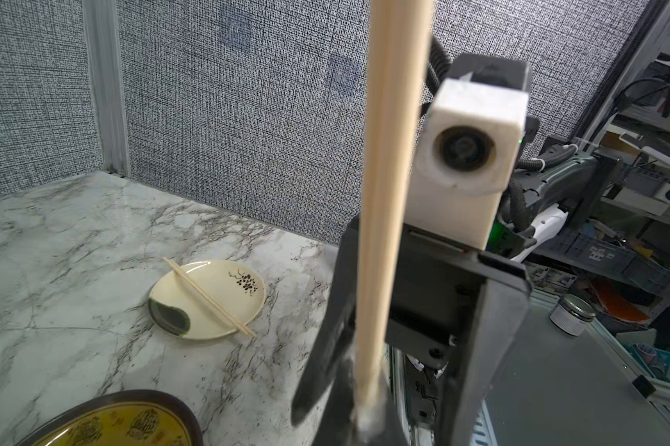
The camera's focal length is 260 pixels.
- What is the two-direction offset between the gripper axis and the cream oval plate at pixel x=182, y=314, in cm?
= left by 22.9, down by 17.5
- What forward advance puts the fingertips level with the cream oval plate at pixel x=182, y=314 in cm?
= 19.7
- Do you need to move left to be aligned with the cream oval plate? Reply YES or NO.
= YES
